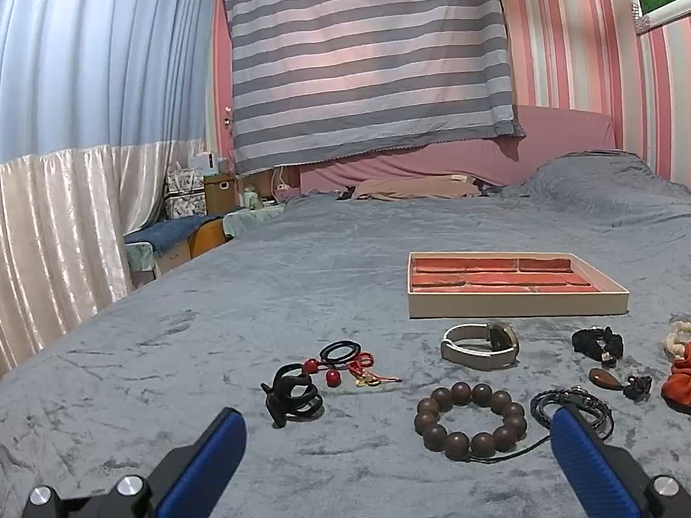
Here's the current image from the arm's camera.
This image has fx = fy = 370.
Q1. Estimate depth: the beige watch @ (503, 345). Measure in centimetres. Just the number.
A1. 38.7

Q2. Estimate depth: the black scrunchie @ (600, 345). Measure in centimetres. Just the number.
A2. 40.4

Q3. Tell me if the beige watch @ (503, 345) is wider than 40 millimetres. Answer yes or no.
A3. Yes.

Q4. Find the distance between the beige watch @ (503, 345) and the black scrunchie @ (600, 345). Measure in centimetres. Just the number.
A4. 13.6

